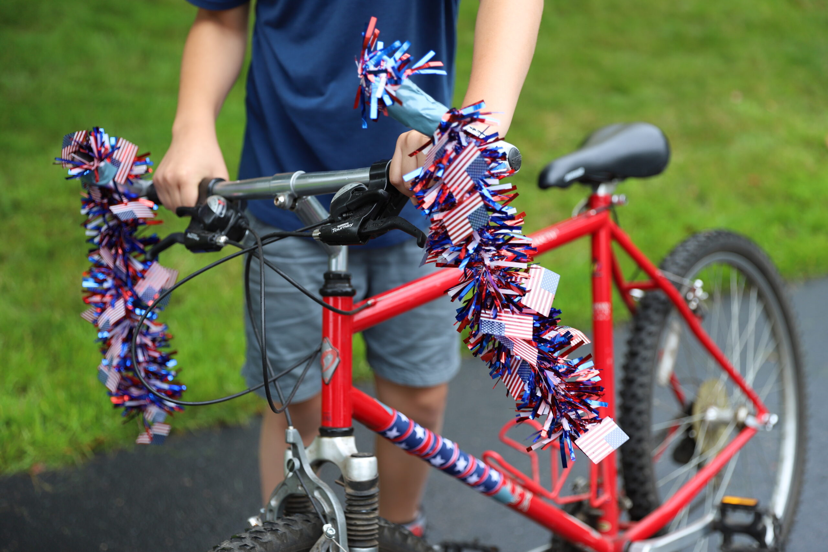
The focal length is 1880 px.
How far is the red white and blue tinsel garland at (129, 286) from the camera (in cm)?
208.7
